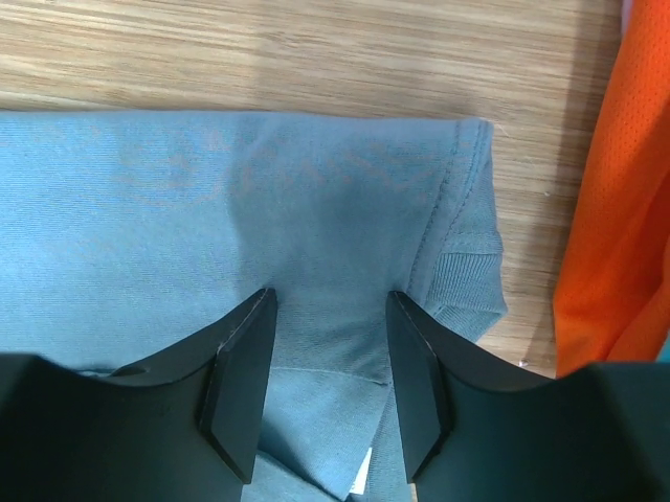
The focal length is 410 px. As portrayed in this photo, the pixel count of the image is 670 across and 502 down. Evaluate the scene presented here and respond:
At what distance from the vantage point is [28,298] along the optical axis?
155 millimetres

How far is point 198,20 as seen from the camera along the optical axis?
0.128 metres

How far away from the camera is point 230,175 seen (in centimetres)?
13.9

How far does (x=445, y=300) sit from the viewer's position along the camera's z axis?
0.151 m

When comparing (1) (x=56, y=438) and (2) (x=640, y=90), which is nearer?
(1) (x=56, y=438)

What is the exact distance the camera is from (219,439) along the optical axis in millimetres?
80

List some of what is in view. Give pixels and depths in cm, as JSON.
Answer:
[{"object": "orange shirt", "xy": [618, 188], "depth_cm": 12.2}]

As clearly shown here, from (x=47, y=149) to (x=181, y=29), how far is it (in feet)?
0.195

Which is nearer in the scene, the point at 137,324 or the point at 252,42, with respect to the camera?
the point at 252,42

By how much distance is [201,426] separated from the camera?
7.0 centimetres

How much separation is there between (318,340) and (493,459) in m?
0.108

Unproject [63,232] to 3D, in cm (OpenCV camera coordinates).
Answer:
(-9.8, -0.6, 14.6)

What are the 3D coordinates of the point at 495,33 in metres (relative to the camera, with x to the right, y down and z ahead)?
(0.050, -0.069, 0.128)

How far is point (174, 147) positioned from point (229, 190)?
0.022 metres

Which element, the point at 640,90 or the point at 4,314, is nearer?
the point at 640,90

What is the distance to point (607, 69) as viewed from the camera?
131 mm

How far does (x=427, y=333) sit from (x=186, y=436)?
0.195 ft

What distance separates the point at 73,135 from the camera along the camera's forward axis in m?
0.133
